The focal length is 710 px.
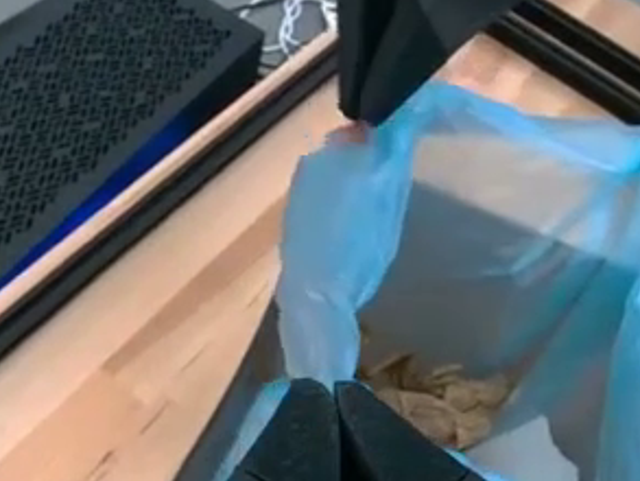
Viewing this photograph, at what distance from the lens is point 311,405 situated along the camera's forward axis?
0.302 ft

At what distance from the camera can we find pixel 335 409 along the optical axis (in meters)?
0.092

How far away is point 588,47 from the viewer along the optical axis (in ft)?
2.538

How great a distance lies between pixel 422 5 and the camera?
0.762 ft

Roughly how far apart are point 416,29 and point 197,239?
14.39 inches

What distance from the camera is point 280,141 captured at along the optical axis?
0.638 m

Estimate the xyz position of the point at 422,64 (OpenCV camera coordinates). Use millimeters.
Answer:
(32, -55, 231)

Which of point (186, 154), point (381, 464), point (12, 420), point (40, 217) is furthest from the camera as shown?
point (40, 217)

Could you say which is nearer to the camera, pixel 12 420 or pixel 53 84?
pixel 12 420

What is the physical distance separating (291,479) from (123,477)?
428 millimetres

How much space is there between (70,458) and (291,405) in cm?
41.6

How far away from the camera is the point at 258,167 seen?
61.8 cm

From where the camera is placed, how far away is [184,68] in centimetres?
92.6

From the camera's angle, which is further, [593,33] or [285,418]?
[593,33]

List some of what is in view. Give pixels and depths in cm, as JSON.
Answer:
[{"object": "black perforated box", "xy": [14, 136], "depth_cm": 81.5}]

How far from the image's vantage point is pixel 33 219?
0.760 metres

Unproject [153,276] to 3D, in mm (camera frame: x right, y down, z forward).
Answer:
(-129, 28, 540)

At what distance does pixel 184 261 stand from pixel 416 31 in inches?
14.16
